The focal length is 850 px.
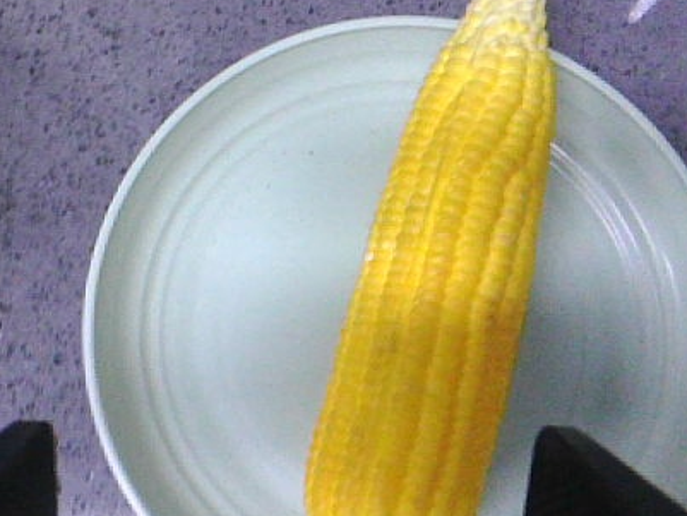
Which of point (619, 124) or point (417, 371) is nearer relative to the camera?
point (417, 371)

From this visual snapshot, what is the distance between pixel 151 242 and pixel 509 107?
11.6cm

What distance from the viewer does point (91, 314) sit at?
253 millimetres

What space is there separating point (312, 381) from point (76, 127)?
119 millimetres

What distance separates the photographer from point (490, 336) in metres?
0.234

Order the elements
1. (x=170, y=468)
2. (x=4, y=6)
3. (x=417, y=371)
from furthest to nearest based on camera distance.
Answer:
(x=4, y=6) → (x=170, y=468) → (x=417, y=371)

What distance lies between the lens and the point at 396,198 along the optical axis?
0.246 meters

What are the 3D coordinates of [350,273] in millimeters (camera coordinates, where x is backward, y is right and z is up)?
(-281, 2, -5)

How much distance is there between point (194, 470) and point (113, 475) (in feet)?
0.102

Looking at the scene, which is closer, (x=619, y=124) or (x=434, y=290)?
(x=434, y=290)

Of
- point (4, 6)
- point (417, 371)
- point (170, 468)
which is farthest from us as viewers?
point (4, 6)

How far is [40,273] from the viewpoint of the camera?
28.1 cm

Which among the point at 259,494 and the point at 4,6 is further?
the point at 4,6

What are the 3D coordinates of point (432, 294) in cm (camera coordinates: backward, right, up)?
(-23.4, 2.4, -1.0)

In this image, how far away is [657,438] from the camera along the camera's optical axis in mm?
264

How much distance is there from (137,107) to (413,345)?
0.434 feet

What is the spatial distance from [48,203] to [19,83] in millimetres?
44

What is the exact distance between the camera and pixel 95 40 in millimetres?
295

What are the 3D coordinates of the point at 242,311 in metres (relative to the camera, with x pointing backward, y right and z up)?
(-0.276, -0.033, -0.018)

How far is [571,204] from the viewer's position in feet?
0.904

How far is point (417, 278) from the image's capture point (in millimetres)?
236

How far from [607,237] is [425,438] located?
3.66 inches

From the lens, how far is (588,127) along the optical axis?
275mm
